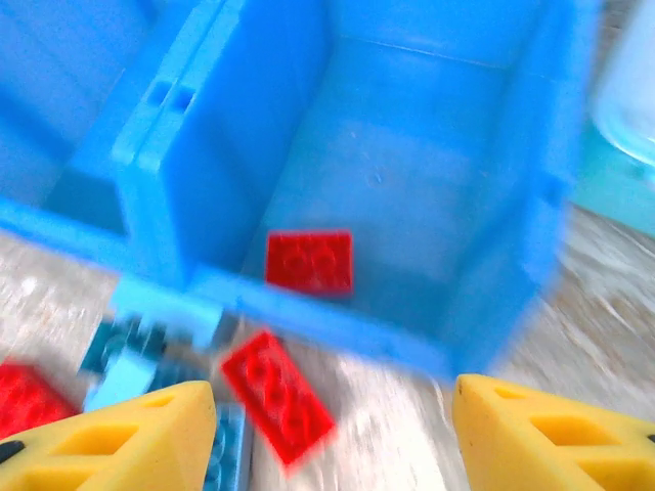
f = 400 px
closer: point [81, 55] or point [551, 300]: point [551, 300]
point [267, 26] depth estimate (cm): 19.5
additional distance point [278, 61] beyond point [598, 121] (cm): 3.0
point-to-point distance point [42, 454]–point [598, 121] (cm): 23.2
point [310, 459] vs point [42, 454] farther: point [310, 459]
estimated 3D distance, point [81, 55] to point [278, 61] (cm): 15.3
